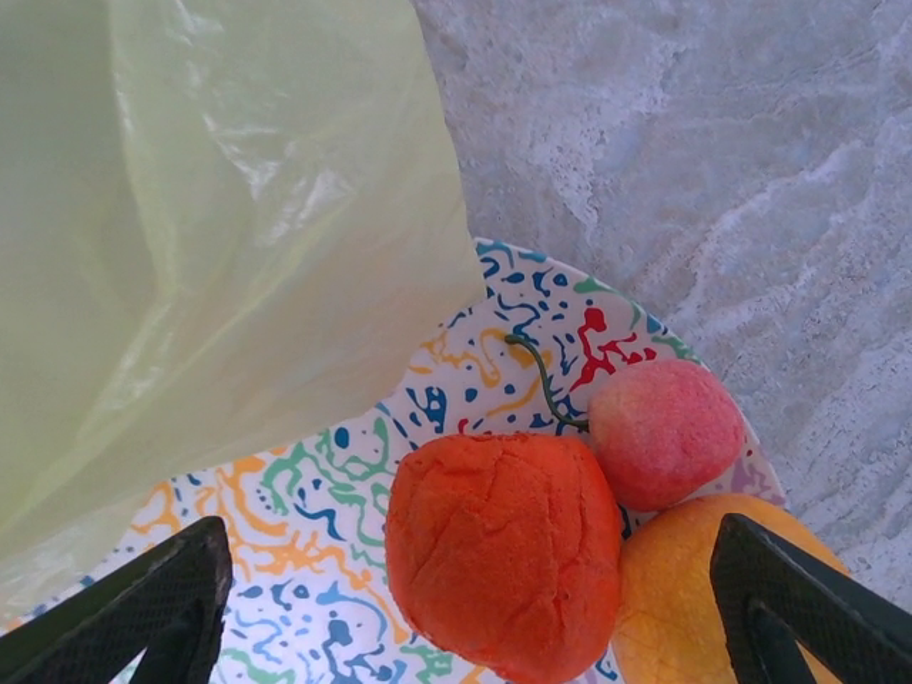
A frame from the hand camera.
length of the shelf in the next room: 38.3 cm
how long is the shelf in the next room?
the shelf in the next room is 38.3 cm long.

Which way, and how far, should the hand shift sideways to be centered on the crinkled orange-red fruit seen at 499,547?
right 0.6 centimeters

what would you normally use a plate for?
serving or holding food

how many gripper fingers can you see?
two

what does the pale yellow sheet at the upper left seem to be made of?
thin plastic

